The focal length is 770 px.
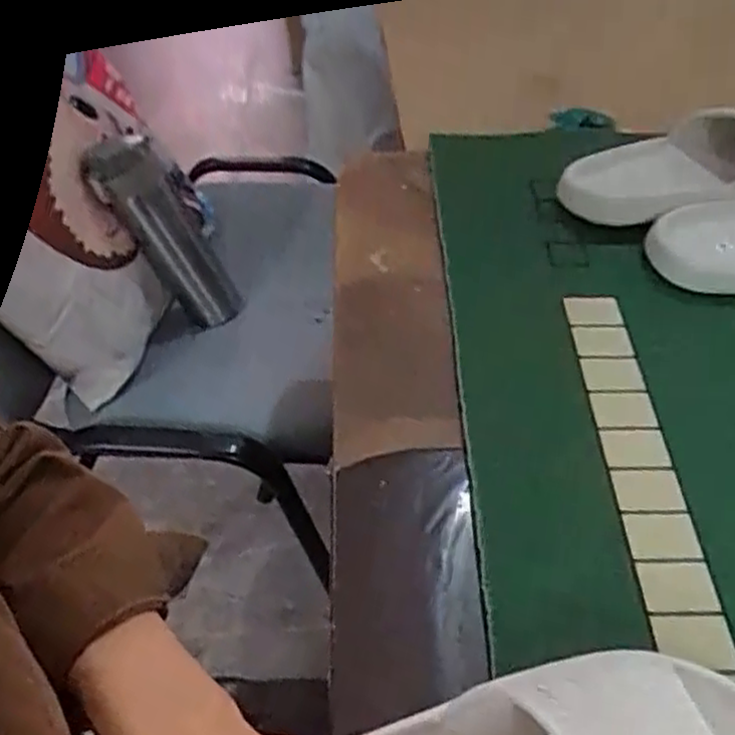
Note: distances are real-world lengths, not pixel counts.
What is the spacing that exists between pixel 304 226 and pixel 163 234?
0.262 metres

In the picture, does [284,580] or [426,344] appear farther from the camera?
[284,580]

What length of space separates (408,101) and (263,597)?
759 mm

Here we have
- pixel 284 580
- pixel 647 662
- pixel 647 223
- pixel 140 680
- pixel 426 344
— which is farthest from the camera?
pixel 284 580

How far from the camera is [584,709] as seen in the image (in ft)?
1.032

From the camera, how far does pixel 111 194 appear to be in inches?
30.48

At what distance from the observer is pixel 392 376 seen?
53.0 centimetres

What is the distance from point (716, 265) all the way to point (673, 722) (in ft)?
1.244

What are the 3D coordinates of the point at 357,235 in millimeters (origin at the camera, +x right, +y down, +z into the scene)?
(-8, -108, 629)

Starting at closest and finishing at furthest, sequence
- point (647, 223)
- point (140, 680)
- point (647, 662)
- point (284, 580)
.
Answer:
point (140, 680) < point (647, 662) < point (647, 223) < point (284, 580)

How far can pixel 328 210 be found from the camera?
41.16 inches

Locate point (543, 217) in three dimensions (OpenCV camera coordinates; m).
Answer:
(0.158, -0.135, 0.690)

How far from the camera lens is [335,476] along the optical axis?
473 mm

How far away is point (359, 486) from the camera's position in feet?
1.534

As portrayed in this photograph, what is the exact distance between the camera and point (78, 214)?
748 mm

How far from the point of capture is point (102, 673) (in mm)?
324

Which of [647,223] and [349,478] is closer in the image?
[349,478]

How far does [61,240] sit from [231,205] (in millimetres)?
390

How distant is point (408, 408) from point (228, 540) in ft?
2.564

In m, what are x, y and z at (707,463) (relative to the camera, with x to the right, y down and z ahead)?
(0.279, 0.079, 0.632)

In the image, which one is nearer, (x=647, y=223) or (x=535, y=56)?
(x=535, y=56)

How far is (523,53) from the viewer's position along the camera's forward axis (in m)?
0.531

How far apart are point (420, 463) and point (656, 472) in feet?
0.470
